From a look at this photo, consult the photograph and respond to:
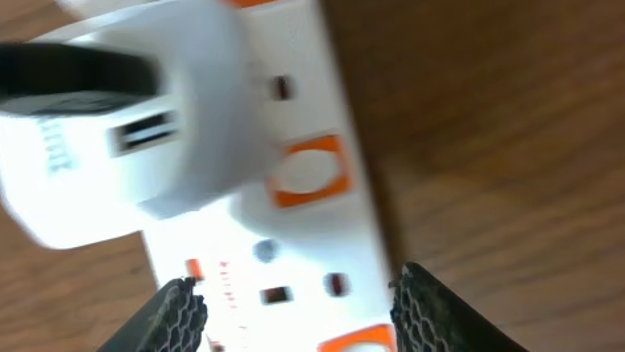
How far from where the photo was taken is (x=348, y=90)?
0.440 ft

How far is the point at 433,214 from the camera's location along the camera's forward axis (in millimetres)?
136

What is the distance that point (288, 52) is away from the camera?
0.11m

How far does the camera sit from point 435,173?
134 mm

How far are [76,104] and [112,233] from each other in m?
0.04

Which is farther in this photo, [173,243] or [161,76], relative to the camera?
[173,243]

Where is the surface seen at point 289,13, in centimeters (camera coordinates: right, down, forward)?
(-0.6, -4.3, 11.2)

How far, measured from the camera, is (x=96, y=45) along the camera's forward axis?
8.3 centimetres

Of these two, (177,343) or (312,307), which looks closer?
(177,343)

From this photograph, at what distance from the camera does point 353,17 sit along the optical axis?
5.14 inches

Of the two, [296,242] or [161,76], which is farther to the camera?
[296,242]

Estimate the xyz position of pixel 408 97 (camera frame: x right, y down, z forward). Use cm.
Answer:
(2.9, -2.4, 13.2)

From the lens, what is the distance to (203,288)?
4.92 inches

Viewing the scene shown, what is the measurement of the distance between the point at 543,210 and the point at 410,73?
55 mm

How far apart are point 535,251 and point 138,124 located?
116mm

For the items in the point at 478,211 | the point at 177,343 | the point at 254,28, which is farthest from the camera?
the point at 478,211

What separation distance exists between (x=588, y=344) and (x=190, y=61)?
137mm

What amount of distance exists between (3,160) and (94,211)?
0.085 ft

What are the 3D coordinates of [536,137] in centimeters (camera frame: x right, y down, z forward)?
(6.4, -1.1, 12.8)

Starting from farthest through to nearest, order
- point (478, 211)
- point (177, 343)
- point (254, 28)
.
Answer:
point (478, 211) > point (254, 28) > point (177, 343)

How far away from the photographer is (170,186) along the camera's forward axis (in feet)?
0.28

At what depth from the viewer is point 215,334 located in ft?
0.41

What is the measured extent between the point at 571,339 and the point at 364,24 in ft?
0.37
